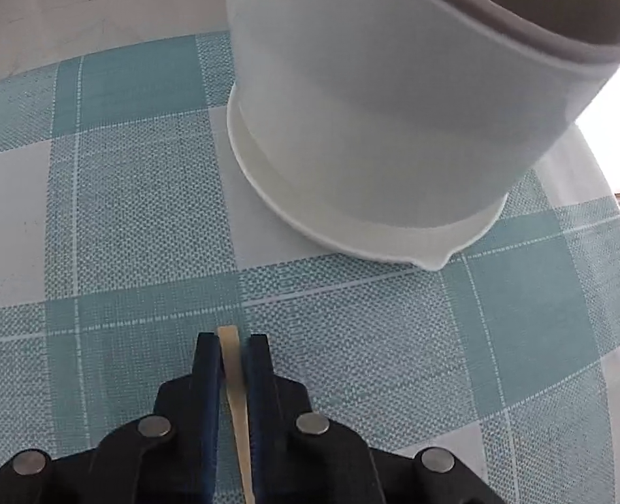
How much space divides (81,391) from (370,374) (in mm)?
98

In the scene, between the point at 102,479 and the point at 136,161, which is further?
the point at 136,161

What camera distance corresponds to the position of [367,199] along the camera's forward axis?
0.365 ft

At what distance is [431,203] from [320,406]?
7.2cm

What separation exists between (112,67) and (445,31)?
0.170 meters

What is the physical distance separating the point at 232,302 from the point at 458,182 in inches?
3.21

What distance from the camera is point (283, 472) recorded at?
0.070 meters

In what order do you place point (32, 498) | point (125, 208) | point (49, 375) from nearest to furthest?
point (32, 498) < point (49, 375) < point (125, 208)

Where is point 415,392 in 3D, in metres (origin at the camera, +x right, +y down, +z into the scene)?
(0.038, 0.048, 0.131)

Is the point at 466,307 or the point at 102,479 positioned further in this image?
the point at 466,307

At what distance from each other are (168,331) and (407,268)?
88 millimetres

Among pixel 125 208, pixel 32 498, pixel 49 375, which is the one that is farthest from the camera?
pixel 125 208

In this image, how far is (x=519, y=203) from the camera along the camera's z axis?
0.554 ft

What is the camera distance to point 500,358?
0.140 metres

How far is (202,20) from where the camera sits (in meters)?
0.773

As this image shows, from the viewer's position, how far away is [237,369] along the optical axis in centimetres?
12.3

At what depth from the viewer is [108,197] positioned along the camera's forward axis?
140 millimetres

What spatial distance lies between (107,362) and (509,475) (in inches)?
6.06

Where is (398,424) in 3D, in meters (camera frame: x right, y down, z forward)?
(0.032, 0.058, 0.126)

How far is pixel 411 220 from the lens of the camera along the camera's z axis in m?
0.119

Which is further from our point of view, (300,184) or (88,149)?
(88,149)

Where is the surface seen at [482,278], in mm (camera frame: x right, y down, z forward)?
(70, 11, 152)

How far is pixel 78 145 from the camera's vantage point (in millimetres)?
146
